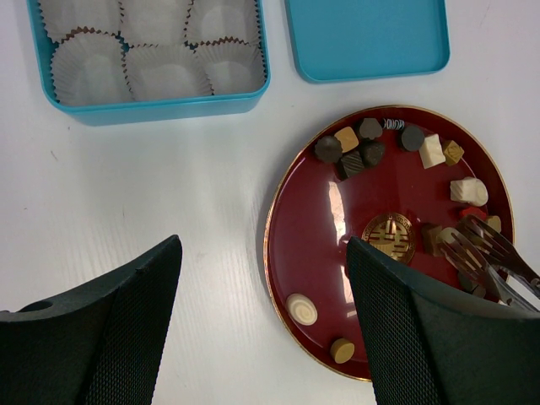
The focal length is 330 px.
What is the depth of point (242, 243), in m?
0.347
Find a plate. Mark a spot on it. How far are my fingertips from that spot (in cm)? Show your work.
Where the fingertips would meet: pixel (263, 245), depth ≈ 14.9 cm
Plate: pixel (319, 210), depth ≈ 35.9 cm
Forward = object depth − fingertip depth = 35.9 − 14.9 = 21.0 cm
Right of the fingertips ≈ 5.6 cm
Down from the fingertips ≈ -1.2 cm
Total distance = √(forward² + right² + down²) = √(21.0² + 5.6² + (-1.2)²) = 21.8 cm
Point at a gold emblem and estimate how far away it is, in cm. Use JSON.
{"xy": [389, 232], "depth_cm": 37.8}
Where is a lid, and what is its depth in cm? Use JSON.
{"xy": [346, 40], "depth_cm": 36.3}
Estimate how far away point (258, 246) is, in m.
0.351
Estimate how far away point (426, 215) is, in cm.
38.7
